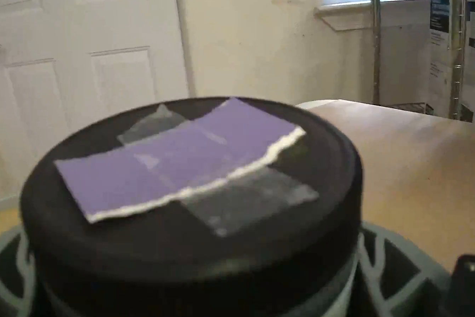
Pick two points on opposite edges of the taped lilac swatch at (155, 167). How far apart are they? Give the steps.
Actual size ≈ 5.1 cm
Edge pixels: (73, 198), (286, 120)
Size in the image = √((286 - 73)² + (198 - 120)²) = 227 px
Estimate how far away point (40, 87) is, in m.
1.214
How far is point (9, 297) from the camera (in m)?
0.066
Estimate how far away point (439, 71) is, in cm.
67.4
